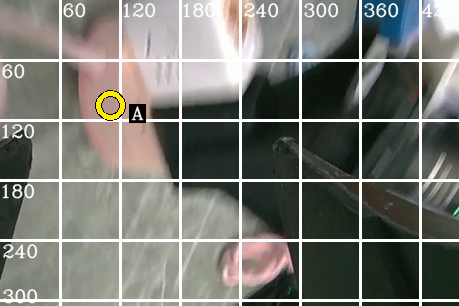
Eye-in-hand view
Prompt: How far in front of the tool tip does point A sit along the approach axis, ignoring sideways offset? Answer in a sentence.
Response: Moving straight along its axis, the tool tip reaches the level of point A after 6.4 cm.

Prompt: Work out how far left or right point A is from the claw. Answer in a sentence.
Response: To line the gripper up with point A, it needs to move 2.7 cm to the left.

